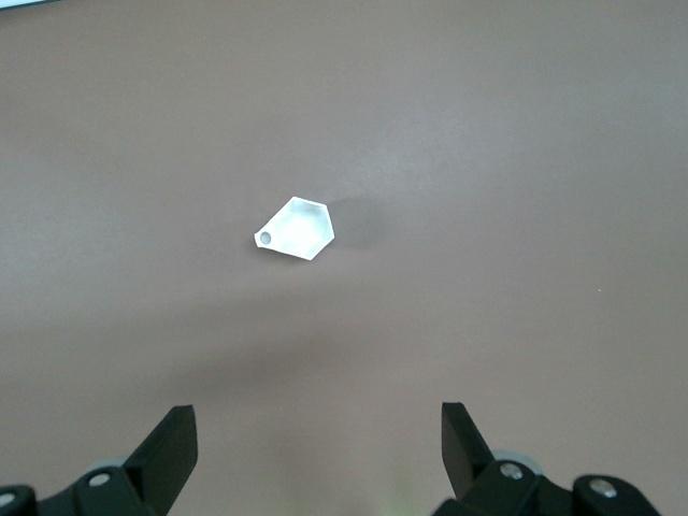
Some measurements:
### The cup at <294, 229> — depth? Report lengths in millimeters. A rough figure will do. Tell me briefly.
Approximately 581 mm.

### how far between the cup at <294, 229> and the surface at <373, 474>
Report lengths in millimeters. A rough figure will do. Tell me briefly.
434 mm

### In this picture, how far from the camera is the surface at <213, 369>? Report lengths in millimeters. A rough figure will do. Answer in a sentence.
I'd say 676 mm.

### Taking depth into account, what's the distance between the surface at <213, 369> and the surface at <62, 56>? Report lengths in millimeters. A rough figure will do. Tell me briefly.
Close to 537 mm.

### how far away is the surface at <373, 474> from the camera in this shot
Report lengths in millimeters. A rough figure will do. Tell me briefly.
Roughly 693 mm from the viewpoint.

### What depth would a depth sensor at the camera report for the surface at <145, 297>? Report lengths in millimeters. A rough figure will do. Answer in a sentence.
Its depth is about 667 mm.

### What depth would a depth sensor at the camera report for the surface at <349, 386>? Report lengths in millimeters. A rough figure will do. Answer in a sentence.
The surface at <349, 386> sits about 677 mm away.

